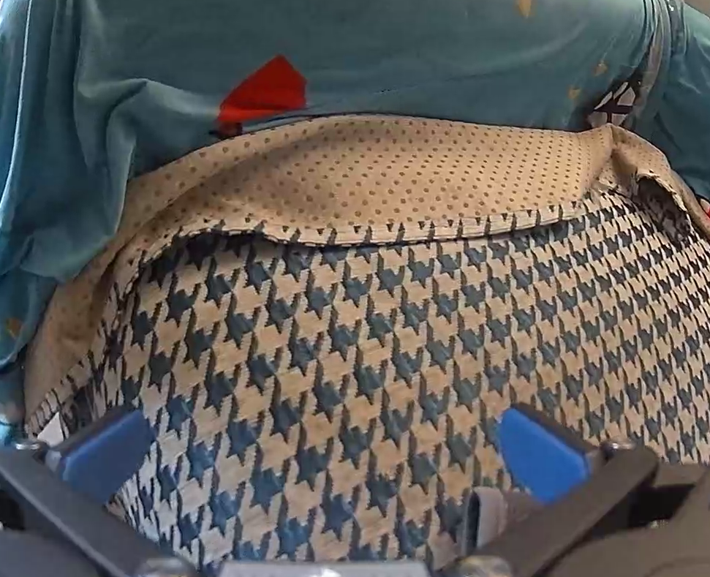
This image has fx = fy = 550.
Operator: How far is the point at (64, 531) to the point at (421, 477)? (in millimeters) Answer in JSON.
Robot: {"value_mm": 196}
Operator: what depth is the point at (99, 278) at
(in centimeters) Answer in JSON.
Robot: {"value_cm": 26.1}
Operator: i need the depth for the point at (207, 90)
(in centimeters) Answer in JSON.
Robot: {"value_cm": 25.8}
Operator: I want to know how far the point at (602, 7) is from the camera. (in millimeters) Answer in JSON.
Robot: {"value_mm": 398}
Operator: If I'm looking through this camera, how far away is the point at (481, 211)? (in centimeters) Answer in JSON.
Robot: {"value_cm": 35.8}
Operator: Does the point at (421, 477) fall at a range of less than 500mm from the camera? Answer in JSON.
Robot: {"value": true}
